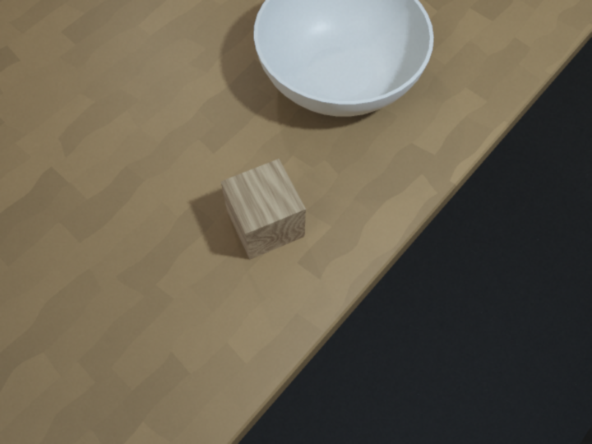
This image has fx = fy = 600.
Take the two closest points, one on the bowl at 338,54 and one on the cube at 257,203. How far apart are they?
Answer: 6.0cm.
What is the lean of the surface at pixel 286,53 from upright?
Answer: 51°.
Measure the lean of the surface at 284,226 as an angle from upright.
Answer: 0°.
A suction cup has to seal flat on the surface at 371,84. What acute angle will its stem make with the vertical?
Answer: 8°.
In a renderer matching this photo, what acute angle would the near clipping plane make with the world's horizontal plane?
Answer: 26°.
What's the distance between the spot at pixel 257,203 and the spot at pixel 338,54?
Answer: 20.7cm.
